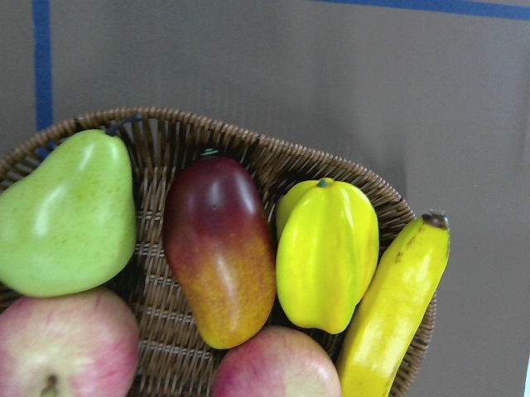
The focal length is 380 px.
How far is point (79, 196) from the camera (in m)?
0.186
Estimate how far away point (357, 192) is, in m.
0.218
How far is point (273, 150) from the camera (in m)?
0.229
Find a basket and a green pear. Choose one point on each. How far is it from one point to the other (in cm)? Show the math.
Basket: at (168, 138), depth ≈ 22.7 cm
Green pear: at (69, 218), depth ≈ 18.4 cm
Difference across the image ≈ 5.9 cm
Depth difference = 22.7 - 18.4 = 4.3 cm
Distance = sqrt(difference across the image^2 + depth difference^2) = sqrt(5.9^2 + 4.3^2) = 7.3 cm
